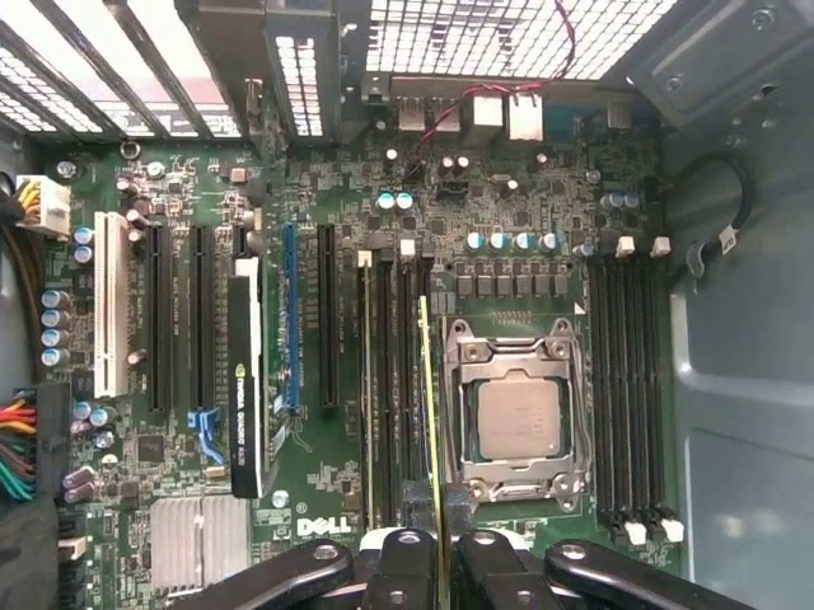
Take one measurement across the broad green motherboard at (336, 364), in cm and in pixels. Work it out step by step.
Real size ≈ 30.5 cm
Edge pixels: (69, 380), (666, 345)
Size in the image = sqrt((666 - 69)^2 + (380 - 345)^2) = 598 px
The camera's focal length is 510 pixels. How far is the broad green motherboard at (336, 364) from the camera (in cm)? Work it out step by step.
Distance = focal length * real size / size in the image = 510 * 30.5 / 598 = 26.0 cm
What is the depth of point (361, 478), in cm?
25.4
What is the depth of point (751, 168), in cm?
22.3
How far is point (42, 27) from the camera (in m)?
0.158
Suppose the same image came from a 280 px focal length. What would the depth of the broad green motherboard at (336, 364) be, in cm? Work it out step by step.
Distance = focal length * real size / size in the image = 280 * 30.5 / 598 = 14.3 cm
